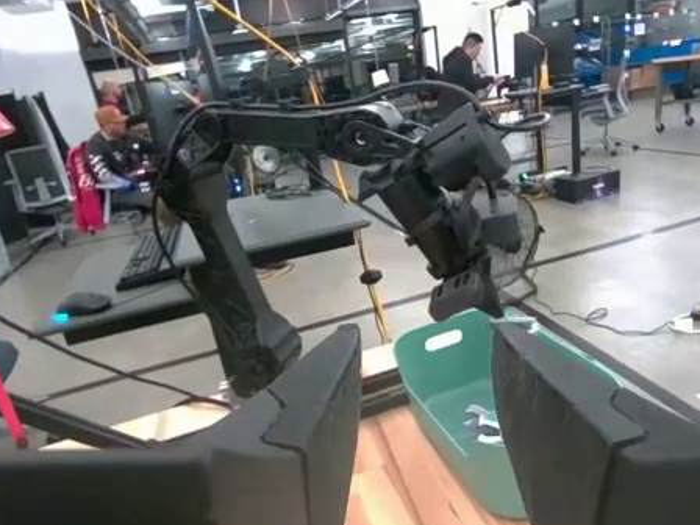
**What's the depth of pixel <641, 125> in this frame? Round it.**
21 ft.

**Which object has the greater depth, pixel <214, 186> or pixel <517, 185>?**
Pixel <517, 185>.

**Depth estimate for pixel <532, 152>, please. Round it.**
18 ft.

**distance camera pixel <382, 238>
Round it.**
14 ft.

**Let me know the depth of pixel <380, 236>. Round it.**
14 ft.

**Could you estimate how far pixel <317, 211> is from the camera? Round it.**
5 ft.

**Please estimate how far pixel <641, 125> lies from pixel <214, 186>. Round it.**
23 ft.

